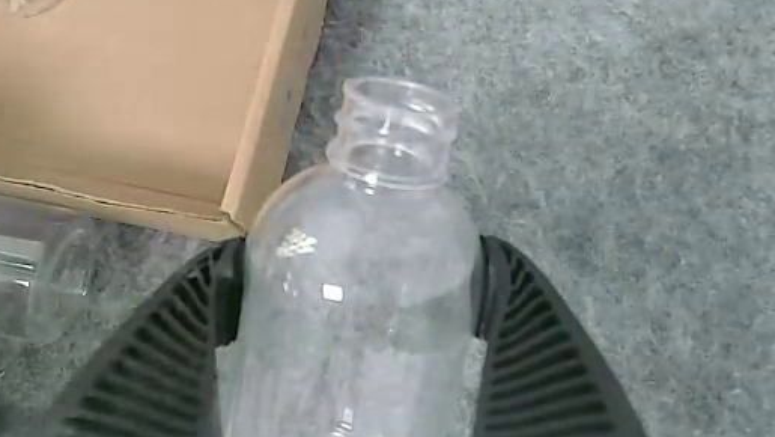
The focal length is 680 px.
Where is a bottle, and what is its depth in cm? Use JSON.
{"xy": [363, 249], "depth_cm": 12.6}
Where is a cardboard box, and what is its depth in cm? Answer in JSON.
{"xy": [140, 104], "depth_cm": 25.6}
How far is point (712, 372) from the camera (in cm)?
22.8
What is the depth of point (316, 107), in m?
0.26
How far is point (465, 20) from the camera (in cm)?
26.9
